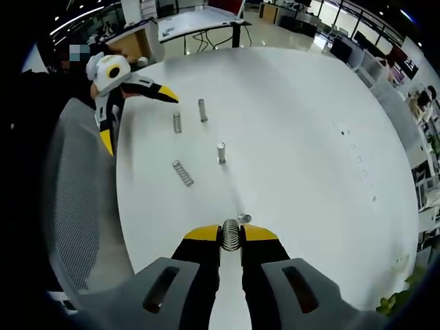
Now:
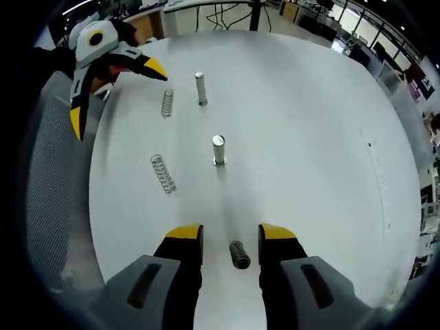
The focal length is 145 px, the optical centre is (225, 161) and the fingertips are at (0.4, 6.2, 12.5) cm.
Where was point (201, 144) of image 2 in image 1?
[207, 150]
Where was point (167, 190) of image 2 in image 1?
[187, 184]
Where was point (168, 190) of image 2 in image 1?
[188, 184]
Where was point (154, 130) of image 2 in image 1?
[170, 144]
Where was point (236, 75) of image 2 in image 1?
[227, 94]
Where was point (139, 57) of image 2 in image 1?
[152, 85]
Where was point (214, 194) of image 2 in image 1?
[221, 185]
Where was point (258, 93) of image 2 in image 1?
[246, 107]
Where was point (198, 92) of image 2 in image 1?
[200, 112]
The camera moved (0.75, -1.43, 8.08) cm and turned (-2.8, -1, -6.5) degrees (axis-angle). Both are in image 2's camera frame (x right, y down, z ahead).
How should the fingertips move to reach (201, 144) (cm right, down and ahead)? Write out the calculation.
In image 1: (207, 150)
Lens distortion: too large to triangulate
Estimated depth: about 19.7 cm
Right of the camera = (x - centre x) * depth / focal length = (201 - 225) * 19.7 / 145 = -3.3 cm
Down from the camera = (y - centre y) * depth / focal length = (144 - 161) * 19.7 / 145 = -2.3 cm
Offset = (right, down, depth) - fingertips = (-3.3, -2.3, 19.7) - (0.4, 6.2, 12.5) = (-3.7, -8.5, 7.2) cm
Is that point where the fingertips would close? no
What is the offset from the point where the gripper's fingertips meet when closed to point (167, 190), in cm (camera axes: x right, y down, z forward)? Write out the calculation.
In image 1: (187, 184)
Lens distortion: too large to triangulate
Estimated depth: about 17.4 cm
Right of the camera: about -7.5 cm
Down from the camera: about 3.7 cm
Offset = (right, down, depth) - fingertips = (-7.5, 3.7, 17.4) - (0.4, 6.2, 12.5) = (-7.9, -2.5, 4.9) cm
Is that point where the fingertips would close? no
